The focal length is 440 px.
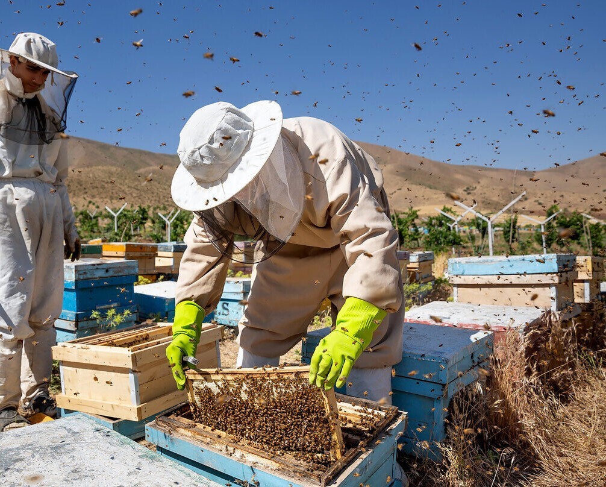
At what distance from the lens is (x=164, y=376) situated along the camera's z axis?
10.2 feet

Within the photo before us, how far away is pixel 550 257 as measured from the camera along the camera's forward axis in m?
4.45

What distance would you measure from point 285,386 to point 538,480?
1.95 m

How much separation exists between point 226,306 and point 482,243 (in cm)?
786

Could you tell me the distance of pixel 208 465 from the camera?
1.90 m

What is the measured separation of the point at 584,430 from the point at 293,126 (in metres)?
3.06

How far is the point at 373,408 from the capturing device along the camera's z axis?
221 centimetres

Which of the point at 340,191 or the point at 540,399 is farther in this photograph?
the point at 540,399

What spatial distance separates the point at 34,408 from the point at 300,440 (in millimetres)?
2782

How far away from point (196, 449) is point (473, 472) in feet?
5.72

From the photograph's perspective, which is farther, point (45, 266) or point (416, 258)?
point (416, 258)

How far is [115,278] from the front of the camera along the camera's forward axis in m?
4.93

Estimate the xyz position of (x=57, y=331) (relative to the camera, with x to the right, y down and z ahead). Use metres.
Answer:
(-2.76, 0.98, 4.89)

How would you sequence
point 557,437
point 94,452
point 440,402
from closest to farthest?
point 94,452 < point 440,402 < point 557,437

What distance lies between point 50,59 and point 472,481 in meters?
4.24

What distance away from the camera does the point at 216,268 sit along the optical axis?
2.81 metres

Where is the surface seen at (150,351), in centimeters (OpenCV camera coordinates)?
(-103, 73, 294)

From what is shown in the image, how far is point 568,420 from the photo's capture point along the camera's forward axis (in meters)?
3.45

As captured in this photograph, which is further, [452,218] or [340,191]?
[452,218]

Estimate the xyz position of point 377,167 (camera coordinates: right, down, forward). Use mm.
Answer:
(459, -470, 2686)

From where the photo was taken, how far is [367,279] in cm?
214

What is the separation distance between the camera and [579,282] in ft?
18.3

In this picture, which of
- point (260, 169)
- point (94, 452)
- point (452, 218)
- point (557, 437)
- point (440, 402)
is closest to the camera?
point (94, 452)
